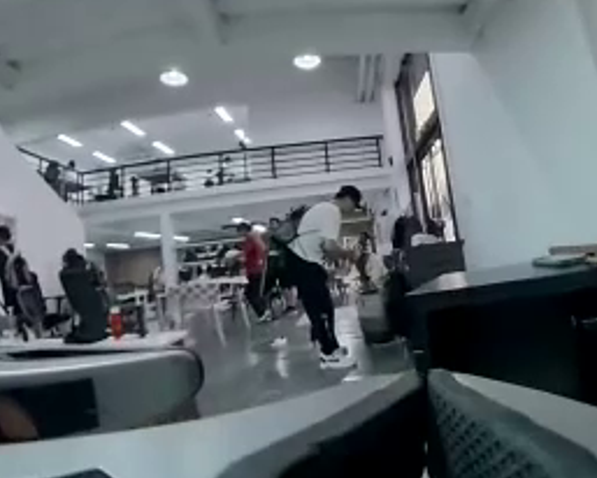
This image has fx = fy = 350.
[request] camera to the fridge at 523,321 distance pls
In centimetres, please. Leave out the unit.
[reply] 55.0
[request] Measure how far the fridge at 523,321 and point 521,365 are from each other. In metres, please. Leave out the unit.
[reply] 0.093
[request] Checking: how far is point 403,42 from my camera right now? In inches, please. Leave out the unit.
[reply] 98.2
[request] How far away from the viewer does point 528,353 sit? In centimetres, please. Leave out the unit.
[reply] 55.5
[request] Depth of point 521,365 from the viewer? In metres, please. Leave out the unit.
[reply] 0.565
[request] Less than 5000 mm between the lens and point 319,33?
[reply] yep
